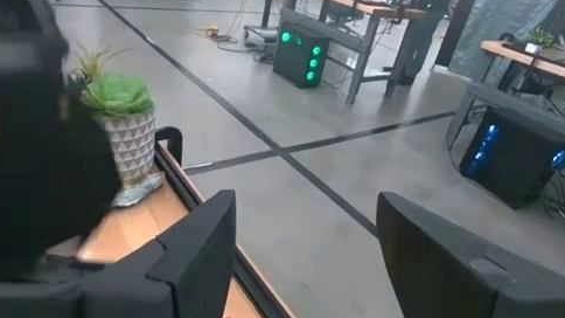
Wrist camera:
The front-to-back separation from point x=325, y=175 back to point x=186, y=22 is 2.59m.
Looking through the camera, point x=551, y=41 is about 2.46m away.
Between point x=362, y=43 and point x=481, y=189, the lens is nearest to point x=481, y=189.
